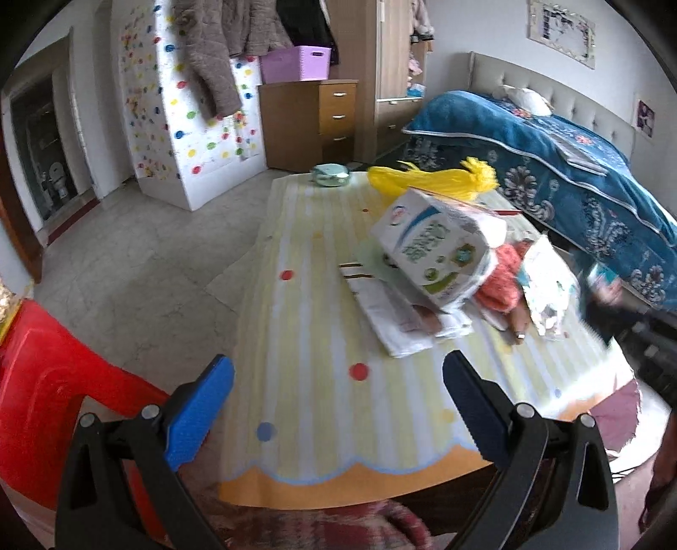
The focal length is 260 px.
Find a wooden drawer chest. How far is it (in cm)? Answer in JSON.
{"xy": [313, 118], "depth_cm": 109.7}
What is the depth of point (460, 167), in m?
0.54
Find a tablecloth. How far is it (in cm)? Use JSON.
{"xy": [317, 338], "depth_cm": 19.8}
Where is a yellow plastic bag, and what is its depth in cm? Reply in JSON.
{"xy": [427, 180], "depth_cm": 26.0}
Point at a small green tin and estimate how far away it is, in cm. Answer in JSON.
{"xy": [329, 174], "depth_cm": 37.5}
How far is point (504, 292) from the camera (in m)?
0.19
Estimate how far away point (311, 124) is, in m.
1.13
